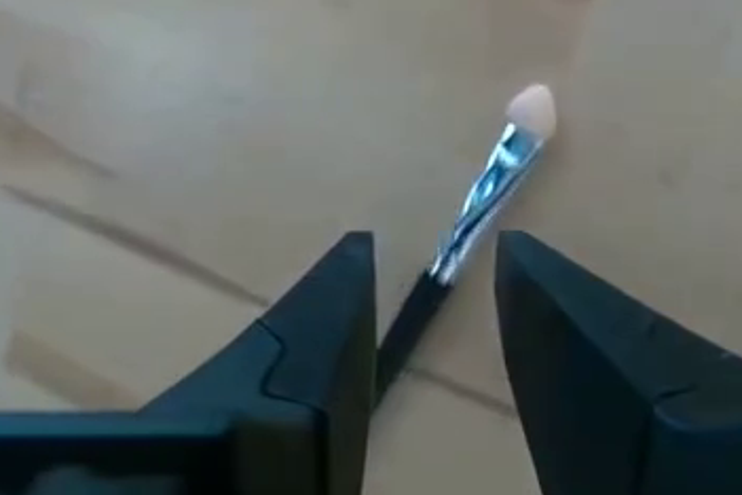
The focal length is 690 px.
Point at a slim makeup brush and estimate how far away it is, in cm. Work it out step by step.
Location: (529, 111)
Edge pixels: (380, 401), (546, 89)
Apparent size = √((546 − 380)² + (401 − 89)²) = 353 px
Real size ≈ 6.9 cm
Depth = focal length × real size ÷ apparent size = 690 × 6.9 ÷ 353 = 13.5 cm
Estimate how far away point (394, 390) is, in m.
0.138
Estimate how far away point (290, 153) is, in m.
0.143
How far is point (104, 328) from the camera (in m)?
0.162
